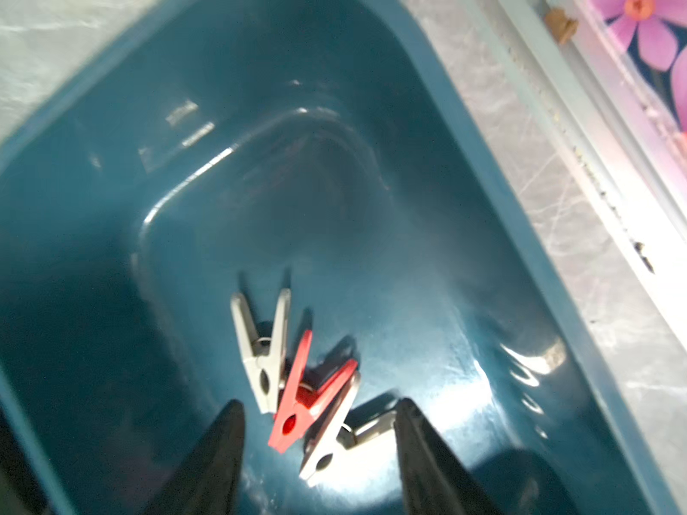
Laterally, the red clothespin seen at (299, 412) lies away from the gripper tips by 0.6 cm left.
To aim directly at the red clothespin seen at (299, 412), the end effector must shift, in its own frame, down.
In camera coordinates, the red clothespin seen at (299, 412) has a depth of 13.6 cm.
